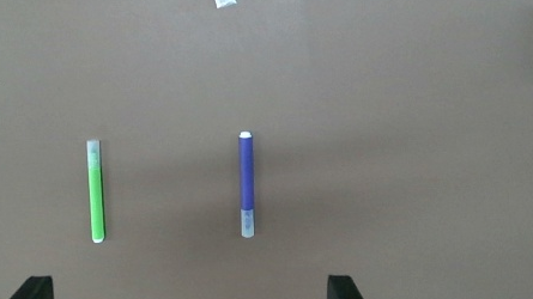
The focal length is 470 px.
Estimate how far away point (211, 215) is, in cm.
58.6
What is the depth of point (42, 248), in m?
0.606
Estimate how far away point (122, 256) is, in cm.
60.0
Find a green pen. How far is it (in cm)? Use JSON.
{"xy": [92, 145], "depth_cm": 58.3}
